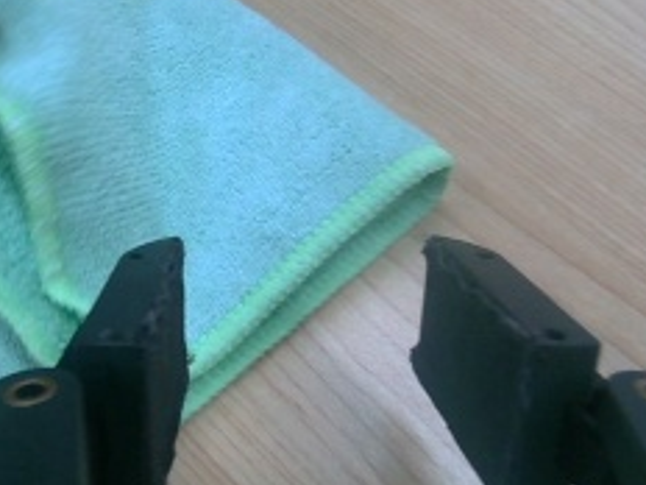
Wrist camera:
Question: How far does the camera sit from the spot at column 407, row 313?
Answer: around 15.5 centimeters

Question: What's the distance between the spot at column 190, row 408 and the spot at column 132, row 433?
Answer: around 7.5 centimeters

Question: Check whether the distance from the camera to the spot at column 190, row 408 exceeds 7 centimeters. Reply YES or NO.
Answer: YES

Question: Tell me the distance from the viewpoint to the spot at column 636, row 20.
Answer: around 20.2 centimeters

